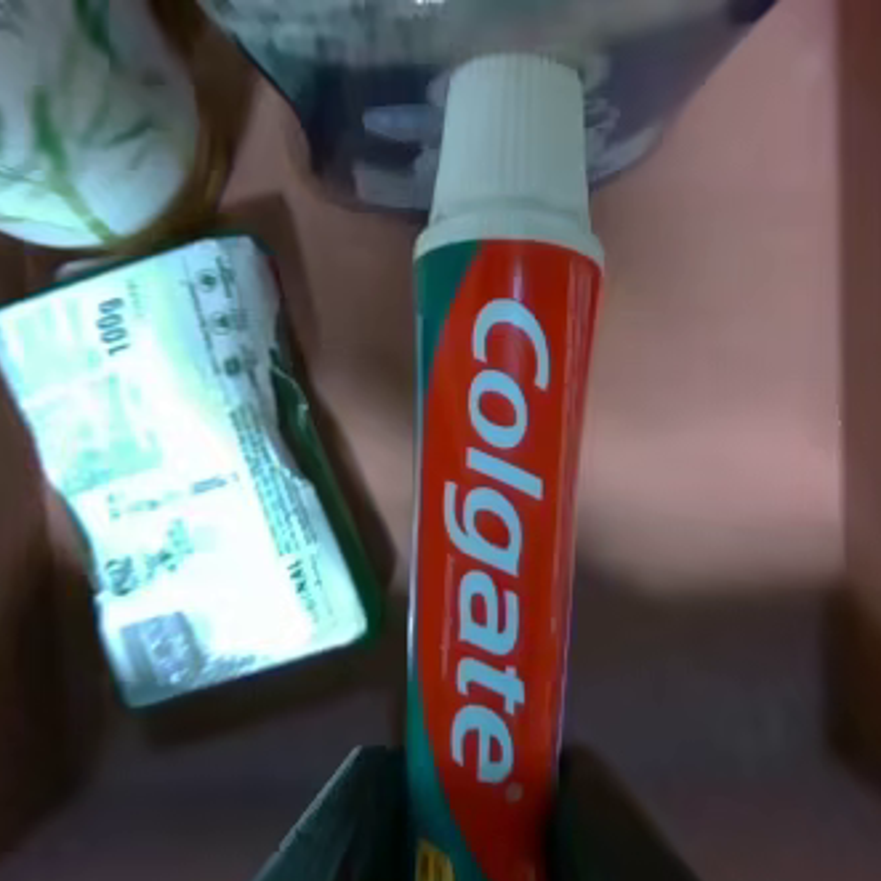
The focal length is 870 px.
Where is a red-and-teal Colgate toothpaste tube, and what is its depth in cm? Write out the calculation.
Position in the image: (507, 251)
Endpoints: (416, 504), (573, 507)
Size in pixels = √((573 - 416)² + (507 - 504)²) = 157 px
Real size ≈ 1.4 cm
Distance from the camera = focal length · real size / size in pixels = 870 · 1.4 / 157 = 7.8 cm
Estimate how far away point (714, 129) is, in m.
0.195
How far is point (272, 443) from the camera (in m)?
0.171
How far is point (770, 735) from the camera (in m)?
0.206
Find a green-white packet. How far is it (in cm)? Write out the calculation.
Position in the image: (139, 355)
Endpoints: (115, 266), (251, 672)
Size in pixels = √((251 - 115)² + (672 - 266)²) = 428 px
Real size ≈ 8.4 cm
Distance from the camera = focal length · real size / size in pixels = 870 · 8.4 / 428 = 17.1 cm
